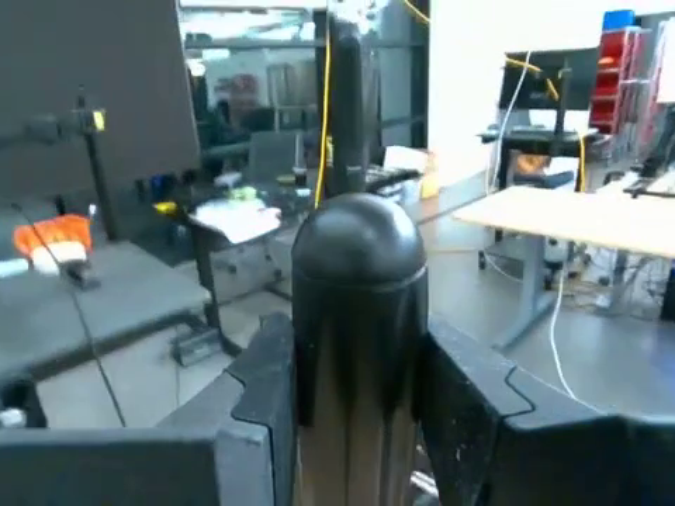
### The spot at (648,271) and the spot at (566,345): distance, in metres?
0.848m

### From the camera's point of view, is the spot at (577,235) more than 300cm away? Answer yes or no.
no

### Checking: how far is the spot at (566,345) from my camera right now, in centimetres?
244.9cm

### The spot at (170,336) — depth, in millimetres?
2641mm

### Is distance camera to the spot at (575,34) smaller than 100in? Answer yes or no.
no

